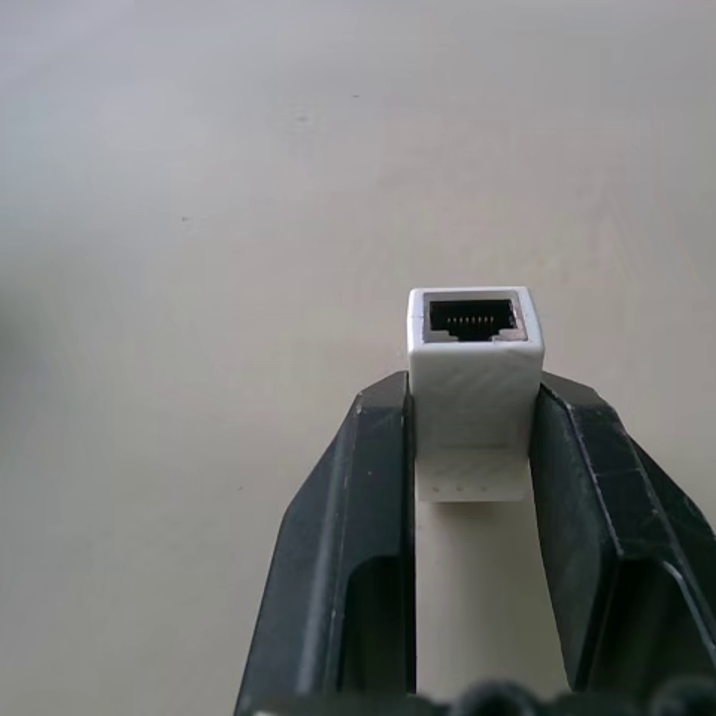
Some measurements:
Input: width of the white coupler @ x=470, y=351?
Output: 19 mm
